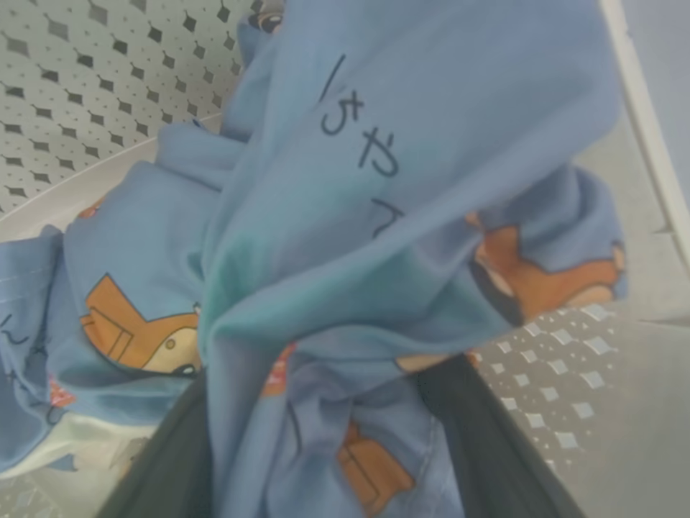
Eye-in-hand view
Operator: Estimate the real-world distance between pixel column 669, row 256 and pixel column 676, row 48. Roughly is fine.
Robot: 21 centimetres
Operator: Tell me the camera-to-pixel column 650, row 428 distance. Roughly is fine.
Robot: 14 centimetres
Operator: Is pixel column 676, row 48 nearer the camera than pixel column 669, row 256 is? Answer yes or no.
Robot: no
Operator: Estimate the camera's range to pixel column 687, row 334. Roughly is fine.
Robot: 14 centimetres
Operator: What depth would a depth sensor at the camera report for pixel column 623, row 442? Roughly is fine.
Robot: 15 centimetres
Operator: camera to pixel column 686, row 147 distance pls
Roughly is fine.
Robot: 24 centimetres
